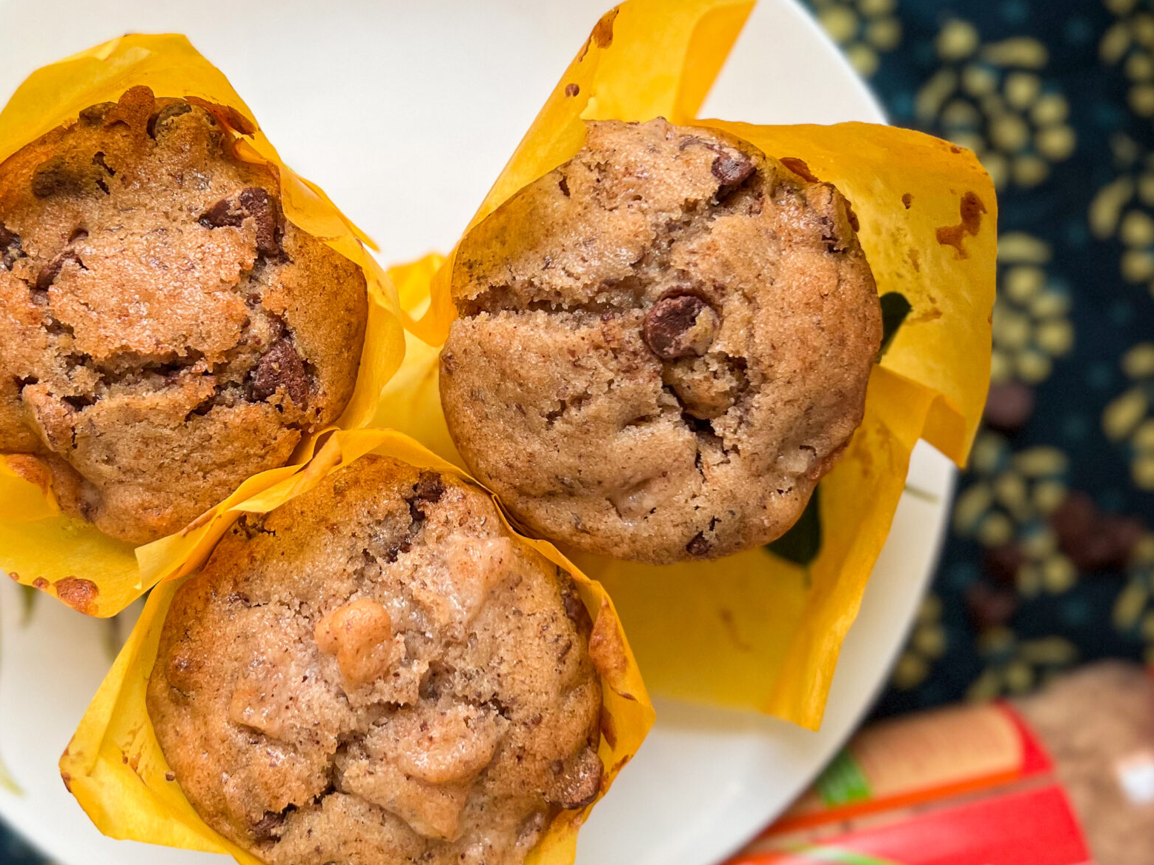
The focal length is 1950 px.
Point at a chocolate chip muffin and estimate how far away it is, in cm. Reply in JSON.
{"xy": [379, 687], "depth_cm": 30.2}
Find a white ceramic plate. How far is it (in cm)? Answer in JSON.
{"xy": [404, 139], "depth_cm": 36.2}
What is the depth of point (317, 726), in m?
0.304
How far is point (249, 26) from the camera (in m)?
0.360
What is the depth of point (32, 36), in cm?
35.3
